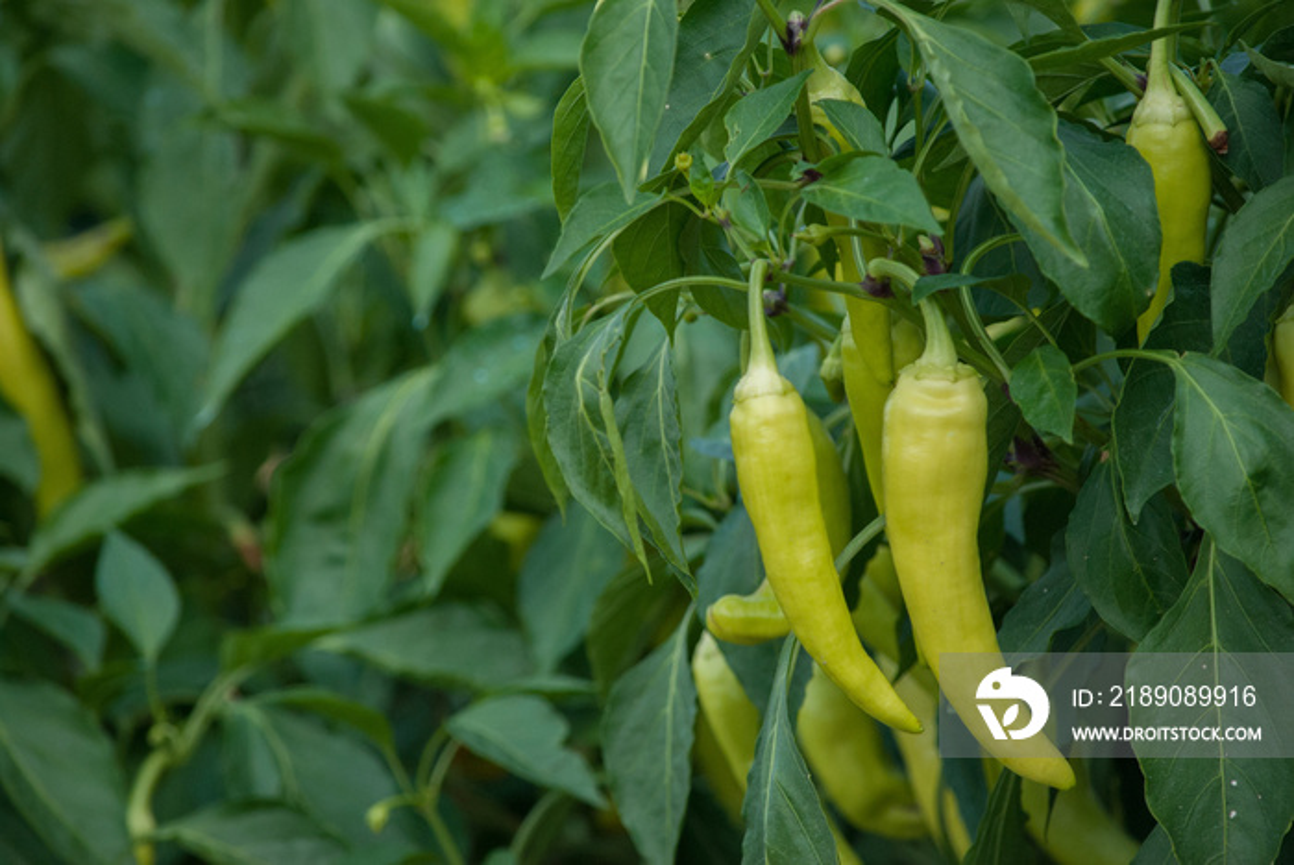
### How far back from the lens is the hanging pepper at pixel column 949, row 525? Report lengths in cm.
approximately 52.5 cm

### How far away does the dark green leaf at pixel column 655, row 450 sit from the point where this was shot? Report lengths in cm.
approximately 56.7 cm

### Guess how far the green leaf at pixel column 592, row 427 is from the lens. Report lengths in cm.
approximately 54.2 cm

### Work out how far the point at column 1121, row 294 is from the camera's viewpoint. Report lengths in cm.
approximately 52.5 cm

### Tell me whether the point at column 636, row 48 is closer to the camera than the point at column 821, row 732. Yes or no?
yes

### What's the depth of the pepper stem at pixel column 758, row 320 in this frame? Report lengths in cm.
approximately 53.1 cm

